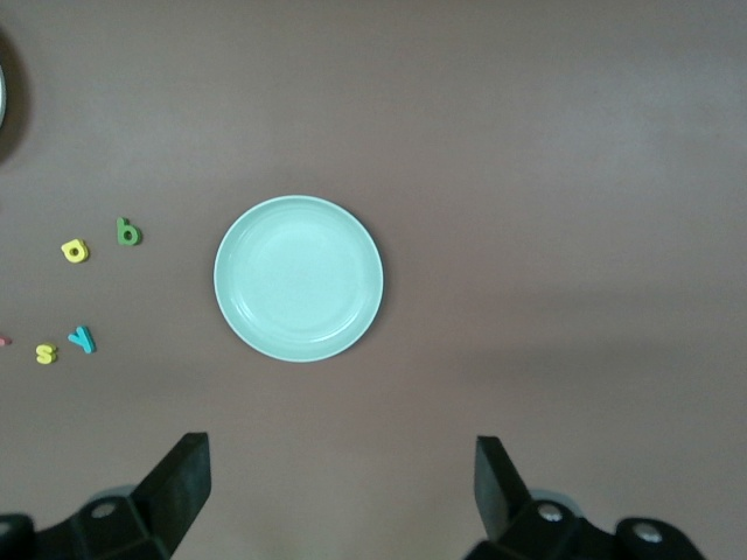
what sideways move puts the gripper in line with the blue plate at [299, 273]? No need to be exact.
left: 8 centimeters
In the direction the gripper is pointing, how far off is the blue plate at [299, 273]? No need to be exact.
about 39 centimeters
